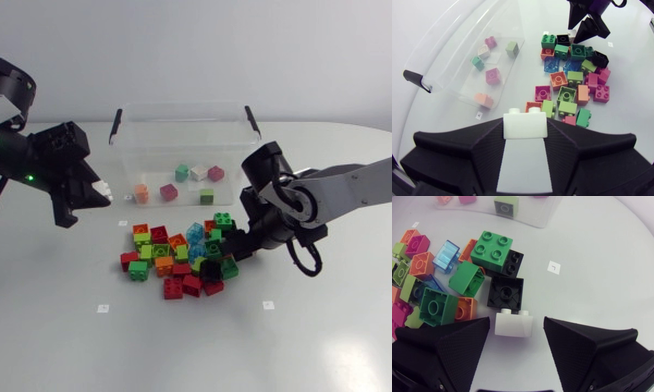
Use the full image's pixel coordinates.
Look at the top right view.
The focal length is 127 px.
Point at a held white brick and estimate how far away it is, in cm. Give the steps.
Location: (525, 123)
Edge pixels: (524, 112), (524, 138)
Span in the image = 138 - 112 = 26 px
Actual span ≈ 2.0 cm
Distance = focal length · actual span / span in the image = 127 · 2.0 / 26 = 9.8 cm
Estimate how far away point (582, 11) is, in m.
0.25
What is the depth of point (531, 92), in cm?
27.9
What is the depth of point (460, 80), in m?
0.16
